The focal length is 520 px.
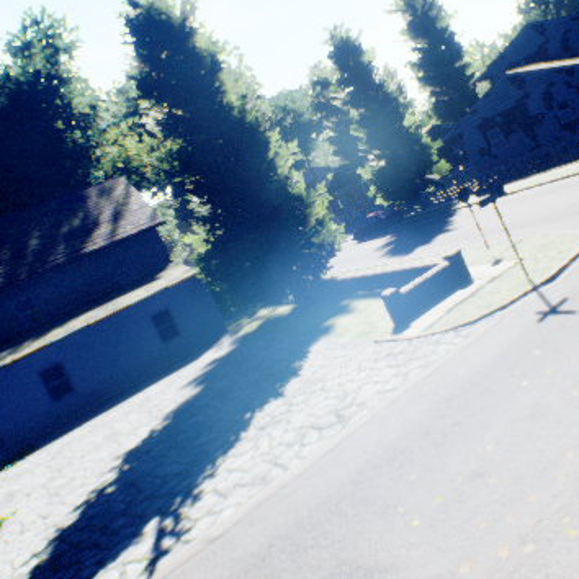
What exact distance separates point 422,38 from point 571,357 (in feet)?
202

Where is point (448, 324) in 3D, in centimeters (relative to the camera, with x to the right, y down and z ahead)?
(379, 78, 1217)

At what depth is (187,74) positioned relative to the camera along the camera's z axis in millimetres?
21994

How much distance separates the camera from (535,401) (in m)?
7.55

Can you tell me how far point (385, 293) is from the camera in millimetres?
14221

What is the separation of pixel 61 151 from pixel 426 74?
4313cm

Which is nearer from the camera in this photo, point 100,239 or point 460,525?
point 460,525

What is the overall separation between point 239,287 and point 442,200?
80.6 feet

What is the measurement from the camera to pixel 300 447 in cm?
1023

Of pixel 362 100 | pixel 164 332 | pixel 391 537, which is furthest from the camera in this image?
pixel 362 100

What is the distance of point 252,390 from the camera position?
15.6 metres

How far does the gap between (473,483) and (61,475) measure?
1397 cm

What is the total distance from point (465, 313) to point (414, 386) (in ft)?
10.3

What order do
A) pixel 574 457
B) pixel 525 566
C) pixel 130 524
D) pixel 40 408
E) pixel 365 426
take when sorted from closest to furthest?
pixel 525 566 < pixel 574 457 < pixel 365 426 < pixel 130 524 < pixel 40 408

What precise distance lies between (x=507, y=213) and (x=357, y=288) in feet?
25.5

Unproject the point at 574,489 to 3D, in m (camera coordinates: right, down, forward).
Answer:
(3.10, 2.13, 5.67)

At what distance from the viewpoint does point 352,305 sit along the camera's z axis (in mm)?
19818

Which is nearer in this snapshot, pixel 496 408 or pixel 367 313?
pixel 496 408

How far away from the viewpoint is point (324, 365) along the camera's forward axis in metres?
14.4

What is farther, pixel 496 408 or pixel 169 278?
pixel 169 278

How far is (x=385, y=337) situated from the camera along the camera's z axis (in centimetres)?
1373

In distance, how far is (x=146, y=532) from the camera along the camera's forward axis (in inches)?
400

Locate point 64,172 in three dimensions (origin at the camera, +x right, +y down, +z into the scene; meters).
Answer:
(-16.87, -9.20, 41.43)
